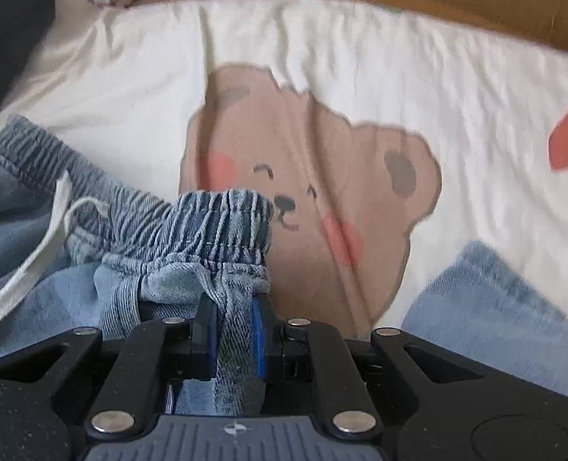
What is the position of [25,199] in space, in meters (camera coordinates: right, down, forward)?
(-0.188, -0.021, 0.260)

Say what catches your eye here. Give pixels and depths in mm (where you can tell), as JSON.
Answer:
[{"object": "white drawstring", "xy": [20, 279]}, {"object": "trouser leg", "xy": [495, 317], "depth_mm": 225}, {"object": "white sheet", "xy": [489, 139], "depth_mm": 287}]

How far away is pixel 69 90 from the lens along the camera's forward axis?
0.366 m

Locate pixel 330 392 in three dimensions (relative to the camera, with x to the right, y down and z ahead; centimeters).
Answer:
(0.9, 2.9, 7.0)

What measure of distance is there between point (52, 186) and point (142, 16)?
0.803 ft

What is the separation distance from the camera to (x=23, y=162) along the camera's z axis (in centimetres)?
25.8

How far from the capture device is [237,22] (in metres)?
0.361

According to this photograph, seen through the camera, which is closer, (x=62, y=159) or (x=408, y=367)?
(x=408, y=367)

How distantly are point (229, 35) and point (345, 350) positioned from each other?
1.135 feet

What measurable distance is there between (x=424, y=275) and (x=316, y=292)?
0.234 feet

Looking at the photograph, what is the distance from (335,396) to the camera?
69mm

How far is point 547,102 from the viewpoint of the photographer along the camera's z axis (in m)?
0.290

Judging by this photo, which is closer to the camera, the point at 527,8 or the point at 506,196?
the point at 506,196

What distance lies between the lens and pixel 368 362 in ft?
0.283

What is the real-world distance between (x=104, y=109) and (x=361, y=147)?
9.21 inches

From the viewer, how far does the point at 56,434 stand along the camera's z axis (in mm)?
51

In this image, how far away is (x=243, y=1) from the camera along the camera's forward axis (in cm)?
37.5

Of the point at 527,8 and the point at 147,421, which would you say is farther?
the point at 527,8
